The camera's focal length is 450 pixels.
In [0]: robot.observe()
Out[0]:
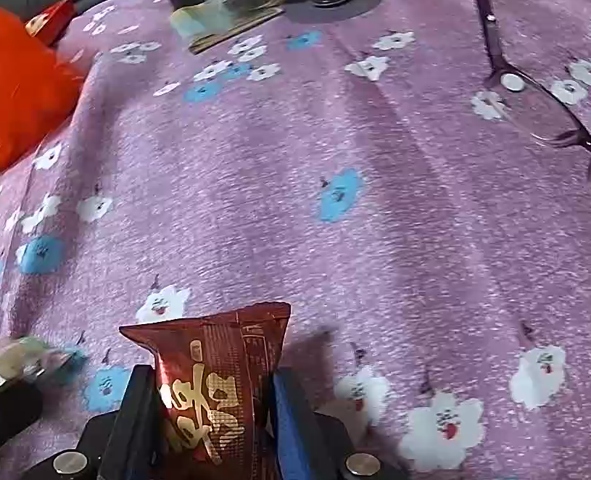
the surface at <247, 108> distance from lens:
0.248 m
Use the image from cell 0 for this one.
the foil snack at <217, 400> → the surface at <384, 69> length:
0.202 m
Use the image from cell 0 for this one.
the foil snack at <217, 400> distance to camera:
0.104 m
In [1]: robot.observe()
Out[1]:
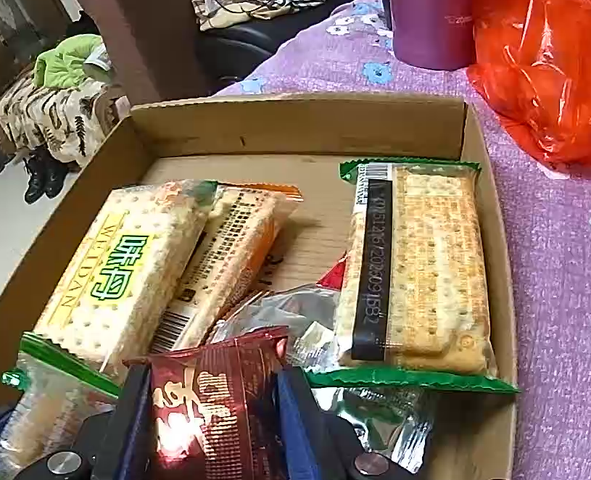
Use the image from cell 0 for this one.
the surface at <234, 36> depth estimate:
0.319 m
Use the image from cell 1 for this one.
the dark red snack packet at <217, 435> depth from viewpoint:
0.103 m
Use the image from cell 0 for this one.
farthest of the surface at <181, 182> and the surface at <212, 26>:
The surface at <212, 26>
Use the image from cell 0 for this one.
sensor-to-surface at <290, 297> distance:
0.166 m
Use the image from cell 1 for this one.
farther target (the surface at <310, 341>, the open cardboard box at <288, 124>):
The open cardboard box at <288, 124>
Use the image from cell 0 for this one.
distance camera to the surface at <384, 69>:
0.236 m
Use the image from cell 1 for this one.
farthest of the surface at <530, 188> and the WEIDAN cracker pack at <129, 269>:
The surface at <530, 188>
